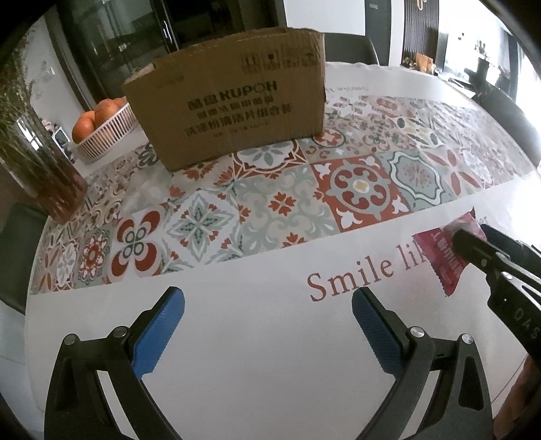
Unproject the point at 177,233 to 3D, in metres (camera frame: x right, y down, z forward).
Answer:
(-0.101, 0.004, 0.217)

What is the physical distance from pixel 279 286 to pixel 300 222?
0.067m

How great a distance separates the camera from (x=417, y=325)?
0.438 feet

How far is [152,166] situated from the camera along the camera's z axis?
0.973 ft

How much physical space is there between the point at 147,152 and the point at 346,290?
1.281 feet

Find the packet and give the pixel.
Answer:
(443, 250)

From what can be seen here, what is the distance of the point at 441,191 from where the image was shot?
0.645 ft

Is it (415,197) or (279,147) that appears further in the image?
(279,147)

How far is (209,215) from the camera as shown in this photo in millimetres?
223

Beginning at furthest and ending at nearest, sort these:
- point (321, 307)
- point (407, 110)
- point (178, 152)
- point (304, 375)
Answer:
point (407, 110) > point (178, 152) > point (321, 307) > point (304, 375)

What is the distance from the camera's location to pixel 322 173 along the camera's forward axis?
233mm

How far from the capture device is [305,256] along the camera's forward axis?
0.604 feet

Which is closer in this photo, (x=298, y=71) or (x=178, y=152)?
(x=298, y=71)

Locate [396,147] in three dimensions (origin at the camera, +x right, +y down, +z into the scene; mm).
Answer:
(189, -122, 245)

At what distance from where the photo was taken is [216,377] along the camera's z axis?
13.8 centimetres

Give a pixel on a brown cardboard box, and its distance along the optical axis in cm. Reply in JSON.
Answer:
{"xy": [230, 109], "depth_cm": 21.2}

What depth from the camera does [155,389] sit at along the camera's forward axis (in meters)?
0.132

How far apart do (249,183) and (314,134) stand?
12.3 cm

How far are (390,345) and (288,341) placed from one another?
100mm
